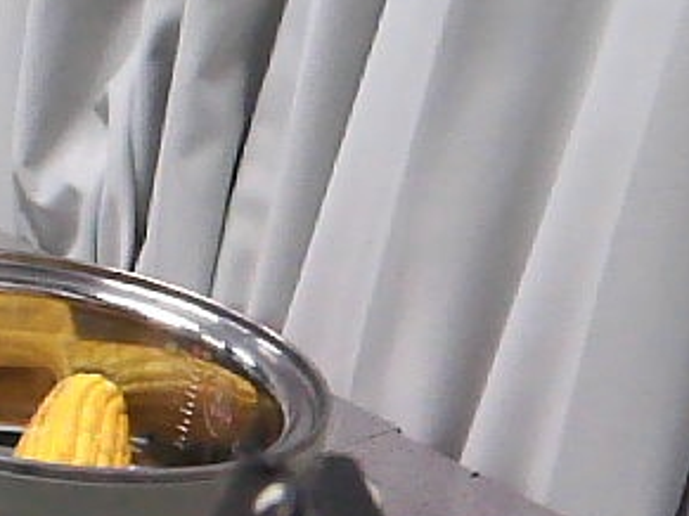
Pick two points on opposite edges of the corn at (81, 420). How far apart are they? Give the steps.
Actual size ≈ 4.3 cm
Edge pixels: (31, 420), (126, 420)
Size in pixels = 126 - 31 = 95 px
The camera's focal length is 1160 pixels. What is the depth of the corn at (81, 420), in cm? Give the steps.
Depth = focal length × actual size / size in pixels = 1160 × 4.3 / 95 = 52.5 cm
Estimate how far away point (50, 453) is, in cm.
46.3
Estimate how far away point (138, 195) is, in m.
1.033
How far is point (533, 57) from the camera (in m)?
0.802
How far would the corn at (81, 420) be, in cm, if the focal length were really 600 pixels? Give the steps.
Depth = focal length × actual size / size in pixels = 600 × 4.3 / 95 = 27.2 cm
